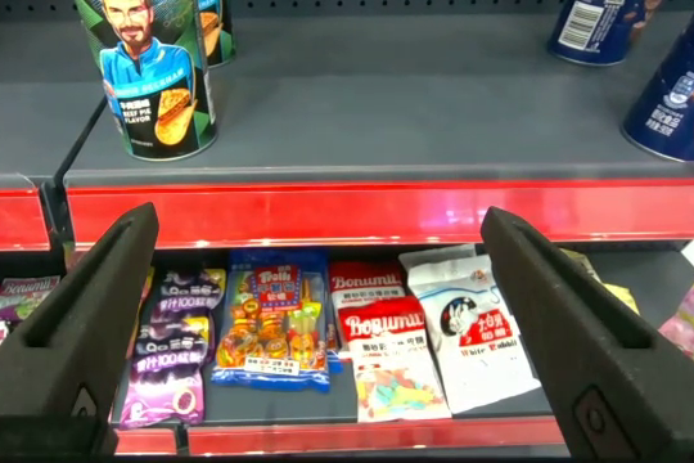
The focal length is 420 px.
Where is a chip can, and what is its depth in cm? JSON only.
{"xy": [142, 31], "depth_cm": 21.9}
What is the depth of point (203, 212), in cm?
26.2
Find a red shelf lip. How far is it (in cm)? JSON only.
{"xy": [621, 210], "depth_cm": 26.6}
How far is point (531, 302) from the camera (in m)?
0.100
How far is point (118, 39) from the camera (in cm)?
22.3
